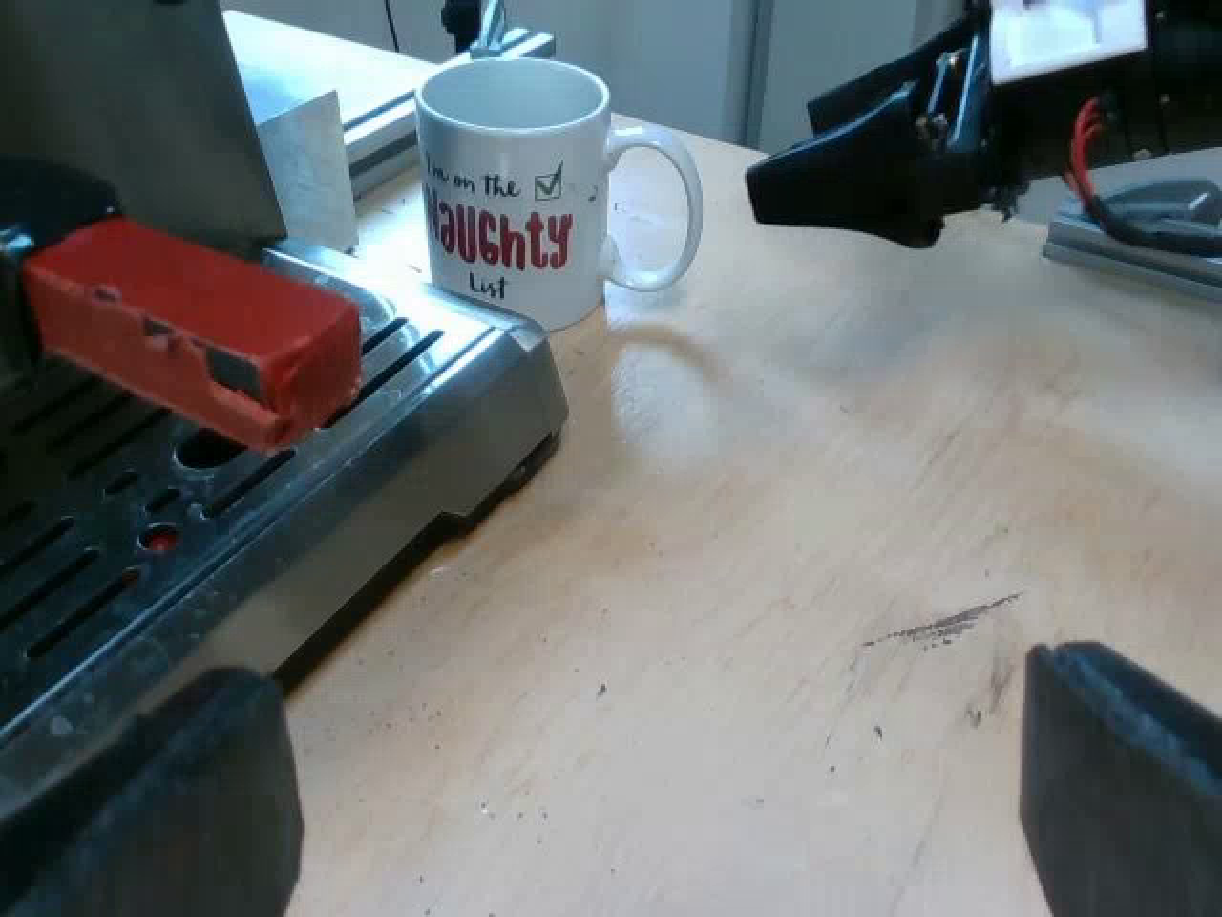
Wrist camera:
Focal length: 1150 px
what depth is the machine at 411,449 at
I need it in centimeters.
Somewhere near 37.0 centimeters.

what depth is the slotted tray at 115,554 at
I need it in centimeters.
Somewhere near 32.2 centimeters.

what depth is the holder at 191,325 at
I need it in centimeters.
Somewhere near 15.9 centimeters.

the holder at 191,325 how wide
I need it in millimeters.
24 millimeters wide.

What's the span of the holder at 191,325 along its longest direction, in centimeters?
5.0 centimeters or so.

